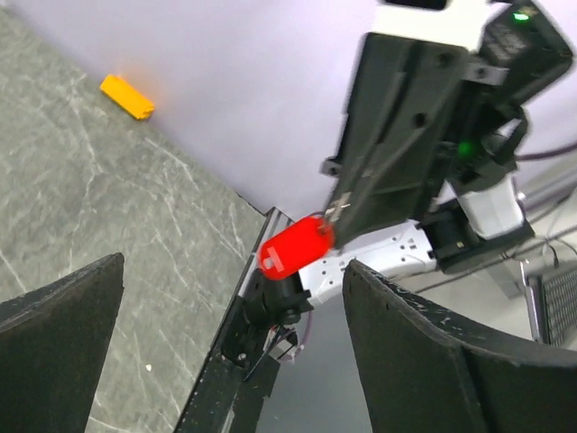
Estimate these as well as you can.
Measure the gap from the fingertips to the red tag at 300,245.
roughly 0.057 m
